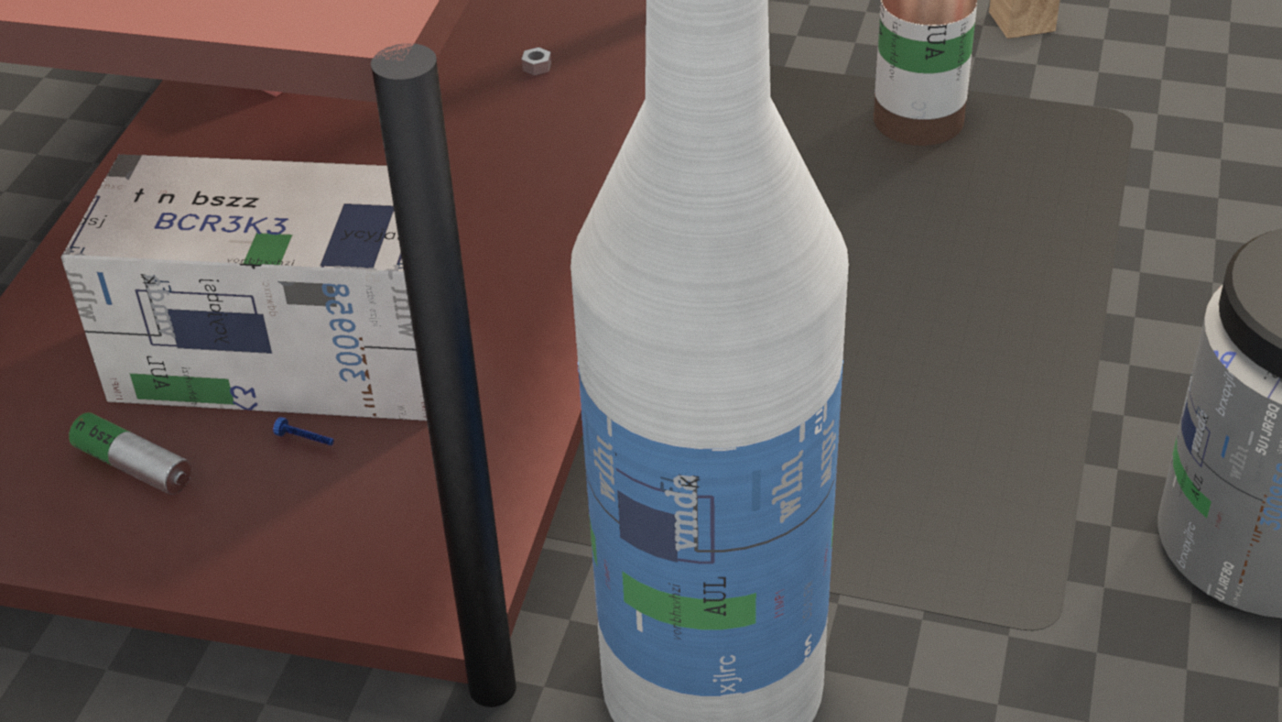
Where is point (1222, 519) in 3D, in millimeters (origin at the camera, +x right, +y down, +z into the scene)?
(197, 54, 608)

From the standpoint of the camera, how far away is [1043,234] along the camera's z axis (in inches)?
31.19

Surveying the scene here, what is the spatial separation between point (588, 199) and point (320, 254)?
17.4 cm

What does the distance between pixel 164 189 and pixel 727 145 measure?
1.038 feet

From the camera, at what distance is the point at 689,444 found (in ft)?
1.607

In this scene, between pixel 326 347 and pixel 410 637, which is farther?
pixel 326 347

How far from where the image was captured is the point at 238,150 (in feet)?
2.743

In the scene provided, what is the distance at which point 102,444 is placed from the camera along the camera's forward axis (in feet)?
2.222

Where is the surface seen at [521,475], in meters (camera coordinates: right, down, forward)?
(-0.045, 0.043, 0.675)

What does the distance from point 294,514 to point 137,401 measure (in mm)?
93

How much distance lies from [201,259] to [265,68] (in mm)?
211

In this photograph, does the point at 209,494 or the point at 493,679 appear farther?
the point at 209,494

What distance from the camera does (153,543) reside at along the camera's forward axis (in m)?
0.656

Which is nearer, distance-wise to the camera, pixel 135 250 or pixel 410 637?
pixel 410 637

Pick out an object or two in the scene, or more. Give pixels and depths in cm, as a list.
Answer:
- nut [536,61]: 87.1 cm
- bolt [285,428]: 69.1 cm

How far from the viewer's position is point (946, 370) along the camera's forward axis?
72.9 centimetres

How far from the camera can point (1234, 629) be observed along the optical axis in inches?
24.71

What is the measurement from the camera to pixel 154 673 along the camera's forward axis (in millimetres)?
628
